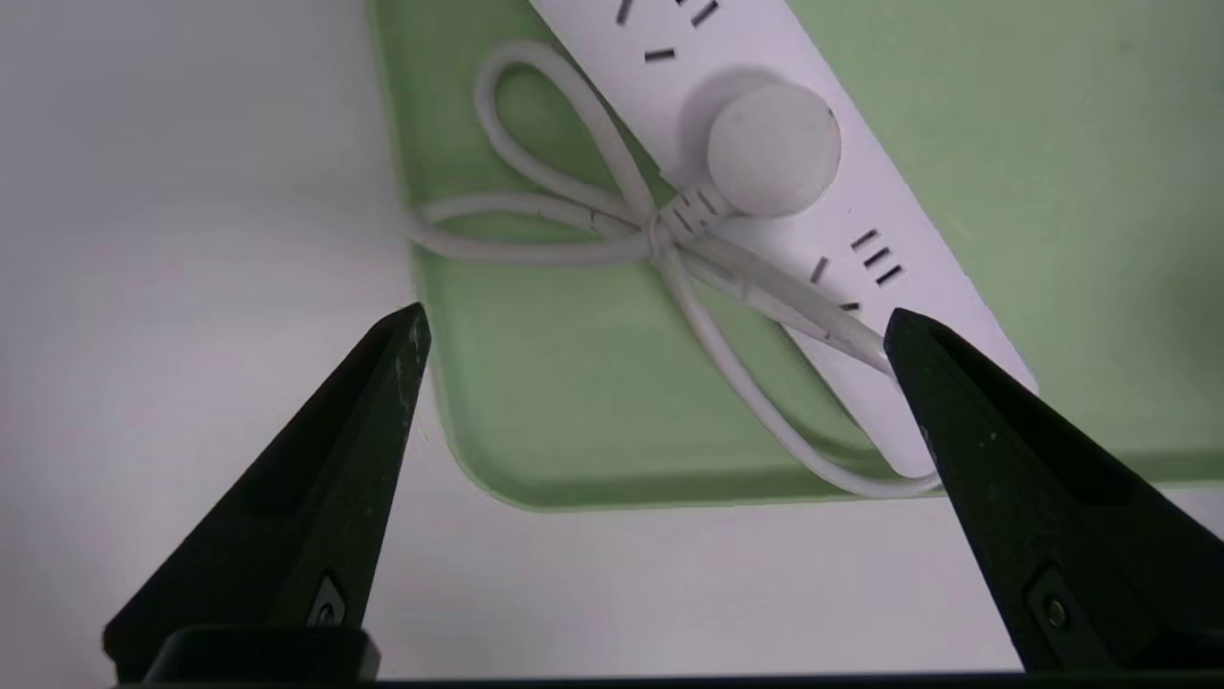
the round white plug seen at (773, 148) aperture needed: 0.03 m
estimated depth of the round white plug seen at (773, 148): 0.14 m
